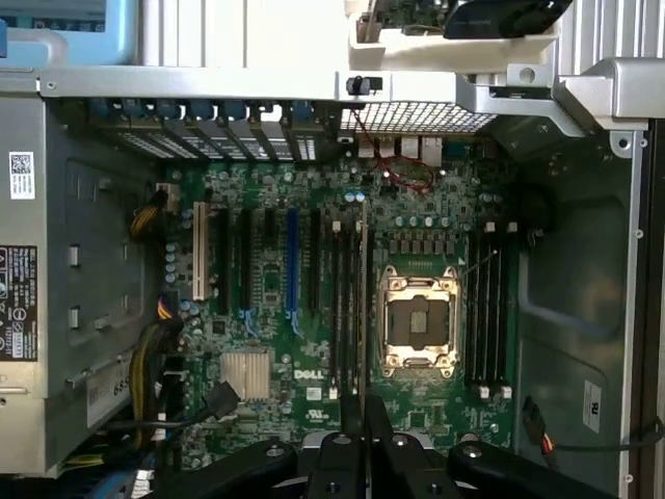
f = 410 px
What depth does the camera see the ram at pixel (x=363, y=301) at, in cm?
36.5 cm.
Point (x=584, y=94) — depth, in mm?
225 mm.
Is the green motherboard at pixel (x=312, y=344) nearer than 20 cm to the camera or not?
No.
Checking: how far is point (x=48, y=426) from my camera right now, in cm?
23.1 cm.
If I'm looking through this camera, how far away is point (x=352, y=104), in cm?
22.9 cm.
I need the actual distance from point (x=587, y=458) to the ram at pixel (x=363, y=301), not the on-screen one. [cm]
19.4 cm.
